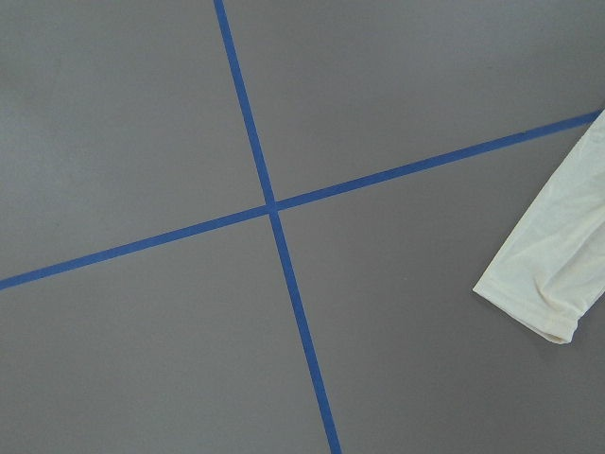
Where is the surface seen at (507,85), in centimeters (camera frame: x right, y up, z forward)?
(21.0, 14.8, 45.1)

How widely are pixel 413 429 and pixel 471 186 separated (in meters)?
0.24

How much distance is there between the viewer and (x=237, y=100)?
1.547ft

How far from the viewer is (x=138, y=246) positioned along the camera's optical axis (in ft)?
1.51

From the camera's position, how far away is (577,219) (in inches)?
16.75

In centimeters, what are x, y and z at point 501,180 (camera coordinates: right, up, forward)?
(19.9, 4.9, 44.0)

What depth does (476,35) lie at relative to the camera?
0.46 meters

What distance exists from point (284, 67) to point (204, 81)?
0.287 ft

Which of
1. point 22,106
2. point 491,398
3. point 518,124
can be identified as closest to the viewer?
point 491,398

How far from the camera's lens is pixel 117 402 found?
0.45 metres

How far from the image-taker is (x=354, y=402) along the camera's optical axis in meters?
0.43

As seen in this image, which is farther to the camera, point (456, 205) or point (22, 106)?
point (22, 106)

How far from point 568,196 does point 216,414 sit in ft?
1.34

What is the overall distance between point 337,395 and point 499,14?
1.397 feet

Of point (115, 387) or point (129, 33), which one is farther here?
point (129, 33)

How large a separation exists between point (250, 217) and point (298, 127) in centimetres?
10.7

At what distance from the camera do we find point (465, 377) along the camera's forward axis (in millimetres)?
421

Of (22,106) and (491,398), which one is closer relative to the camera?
(491,398)

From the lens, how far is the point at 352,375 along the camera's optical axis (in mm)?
429

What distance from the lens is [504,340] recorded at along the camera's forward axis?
0.42m

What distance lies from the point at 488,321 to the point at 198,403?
0.30m

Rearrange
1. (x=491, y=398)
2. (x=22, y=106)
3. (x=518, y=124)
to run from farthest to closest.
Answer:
(x=22, y=106), (x=518, y=124), (x=491, y=398)

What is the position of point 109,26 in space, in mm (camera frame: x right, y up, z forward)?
(-218, 229, 494)
